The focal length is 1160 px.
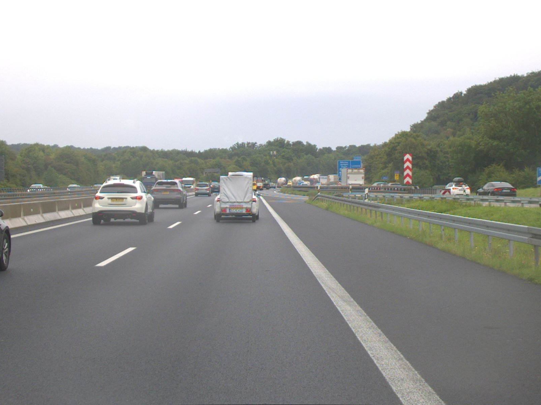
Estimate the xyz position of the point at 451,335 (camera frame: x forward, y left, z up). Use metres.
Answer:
(11.59, -1.81, -1.33)

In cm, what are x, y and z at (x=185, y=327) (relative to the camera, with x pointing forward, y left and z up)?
(1199, 88, -129)

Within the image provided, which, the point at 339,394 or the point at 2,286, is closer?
the point at 339,394

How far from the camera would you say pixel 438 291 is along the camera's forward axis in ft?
53.9

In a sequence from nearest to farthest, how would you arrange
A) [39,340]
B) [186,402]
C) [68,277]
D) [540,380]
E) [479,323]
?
[186,402]
[540,380]
[39,340]
[479,323]
[68,277]

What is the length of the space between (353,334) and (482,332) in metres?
1.37

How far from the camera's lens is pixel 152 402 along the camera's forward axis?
315 inches

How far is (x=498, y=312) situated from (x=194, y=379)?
5857 mm

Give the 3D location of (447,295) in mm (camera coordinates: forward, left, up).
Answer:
(15765, -2411, -1261)

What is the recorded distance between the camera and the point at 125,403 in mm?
7988

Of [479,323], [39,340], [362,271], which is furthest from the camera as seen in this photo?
[362,271]

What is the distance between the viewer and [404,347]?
423 inches

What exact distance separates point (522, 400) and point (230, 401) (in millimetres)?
2091

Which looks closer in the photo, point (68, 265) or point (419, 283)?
point (419, 283)

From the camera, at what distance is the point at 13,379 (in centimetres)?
898

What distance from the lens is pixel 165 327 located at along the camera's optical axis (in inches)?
475

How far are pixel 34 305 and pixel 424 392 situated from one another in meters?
7.00

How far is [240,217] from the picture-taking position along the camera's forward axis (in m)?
44.3

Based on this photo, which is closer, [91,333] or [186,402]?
[186,402]

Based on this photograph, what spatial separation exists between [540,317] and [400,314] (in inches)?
63.1

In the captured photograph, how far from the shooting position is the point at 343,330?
11.9m

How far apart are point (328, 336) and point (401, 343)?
789mm

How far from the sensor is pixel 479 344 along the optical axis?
10978mm
